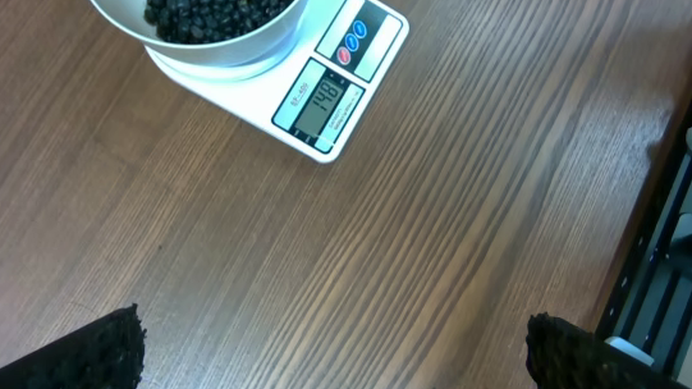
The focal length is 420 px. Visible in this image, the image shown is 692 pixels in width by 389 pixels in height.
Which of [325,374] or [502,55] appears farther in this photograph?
[502,55]

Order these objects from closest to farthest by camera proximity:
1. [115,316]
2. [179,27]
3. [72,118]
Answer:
[115,316], [179,27], [72,118]

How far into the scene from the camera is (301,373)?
333 mm

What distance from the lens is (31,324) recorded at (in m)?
0.33

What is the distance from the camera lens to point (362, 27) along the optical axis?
0.36m

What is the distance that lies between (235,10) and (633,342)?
41.0cm

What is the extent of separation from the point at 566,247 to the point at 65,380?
0.37 meters

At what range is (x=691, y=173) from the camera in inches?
14.02

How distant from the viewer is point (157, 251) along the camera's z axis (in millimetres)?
342

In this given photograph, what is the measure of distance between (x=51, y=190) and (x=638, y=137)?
520mm

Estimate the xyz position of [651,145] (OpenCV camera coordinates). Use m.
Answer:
(0.281, -0.045, 0.377)

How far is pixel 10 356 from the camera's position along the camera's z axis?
324 millimetres

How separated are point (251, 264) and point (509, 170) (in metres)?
0.24

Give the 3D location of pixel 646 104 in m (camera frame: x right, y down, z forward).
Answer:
(0.281, -0.084, 0.383)

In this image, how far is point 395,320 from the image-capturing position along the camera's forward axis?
34.2cm

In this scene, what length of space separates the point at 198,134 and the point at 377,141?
0.15 metres

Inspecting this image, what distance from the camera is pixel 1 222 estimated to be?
339 millimetres

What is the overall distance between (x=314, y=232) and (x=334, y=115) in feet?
0.33

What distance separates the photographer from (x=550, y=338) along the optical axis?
9.1cm

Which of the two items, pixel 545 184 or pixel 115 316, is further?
pixel 545 184

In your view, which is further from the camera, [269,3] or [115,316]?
[269,3]

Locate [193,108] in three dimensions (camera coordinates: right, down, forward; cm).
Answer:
(-13.3, -7.6, 36.1)

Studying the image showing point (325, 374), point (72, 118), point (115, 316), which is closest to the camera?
point (115, 316)
